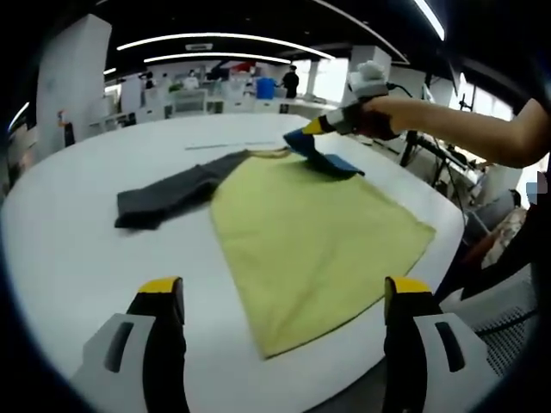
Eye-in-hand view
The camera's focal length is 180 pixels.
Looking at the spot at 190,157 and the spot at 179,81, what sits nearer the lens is the spot at 190,157.
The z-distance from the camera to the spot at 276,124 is 31.9 inches.
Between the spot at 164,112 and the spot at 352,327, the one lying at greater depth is the spot at 164,112.
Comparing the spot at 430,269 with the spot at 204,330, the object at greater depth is the spot at 430,269.
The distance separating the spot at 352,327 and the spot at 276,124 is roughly 33.0 inches.
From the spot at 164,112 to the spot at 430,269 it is 101.7 inches.
